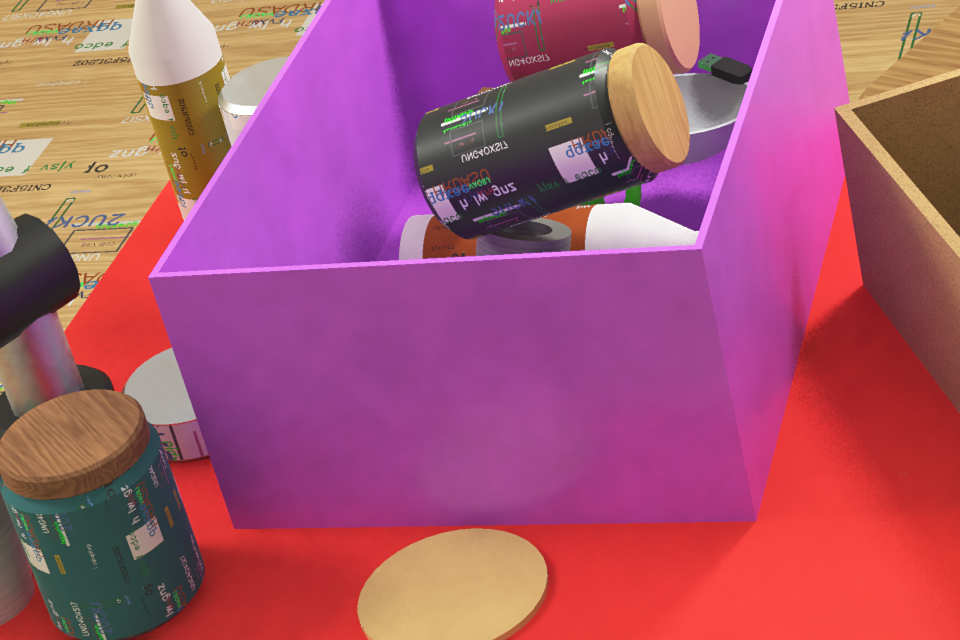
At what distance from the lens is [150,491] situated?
51.66 inches

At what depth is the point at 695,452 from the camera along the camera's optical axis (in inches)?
50.99

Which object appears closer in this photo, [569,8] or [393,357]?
[393,357]

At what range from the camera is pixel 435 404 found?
132.0cm

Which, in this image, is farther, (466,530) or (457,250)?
(457,250)

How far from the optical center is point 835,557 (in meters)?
1.272

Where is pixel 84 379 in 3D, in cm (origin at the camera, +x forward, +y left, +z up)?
(151.3, 23.9, -3.6)

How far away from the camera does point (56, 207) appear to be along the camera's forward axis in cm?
354.0

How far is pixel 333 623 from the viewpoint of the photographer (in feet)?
4.322

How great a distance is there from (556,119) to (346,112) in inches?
10.81

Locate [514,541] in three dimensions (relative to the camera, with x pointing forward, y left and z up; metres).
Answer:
(1.336, -0.018, -0.118)

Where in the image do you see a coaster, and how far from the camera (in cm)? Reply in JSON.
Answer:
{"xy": [455, 588], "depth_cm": 131.3}

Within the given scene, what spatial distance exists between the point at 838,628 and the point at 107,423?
1.296 feet

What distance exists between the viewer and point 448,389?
1312mm

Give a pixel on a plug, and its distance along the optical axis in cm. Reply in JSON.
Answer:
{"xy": [726, 68], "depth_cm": 155.6}

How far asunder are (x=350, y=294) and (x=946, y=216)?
38.0cm

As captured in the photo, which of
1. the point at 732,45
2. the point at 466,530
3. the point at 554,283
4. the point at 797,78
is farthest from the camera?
the point at 732,45

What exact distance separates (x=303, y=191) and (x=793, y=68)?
30.3 centimetres

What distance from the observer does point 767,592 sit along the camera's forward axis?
1.261m
